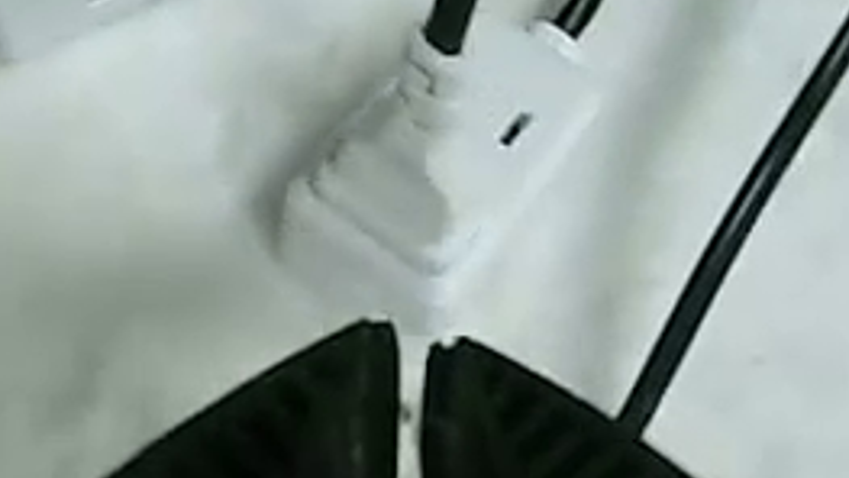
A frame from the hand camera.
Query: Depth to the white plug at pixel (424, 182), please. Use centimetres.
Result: 20.5 centimetres
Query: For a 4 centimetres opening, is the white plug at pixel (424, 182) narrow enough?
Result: yep
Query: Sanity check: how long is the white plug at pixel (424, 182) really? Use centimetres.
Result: 5.6 centimetres
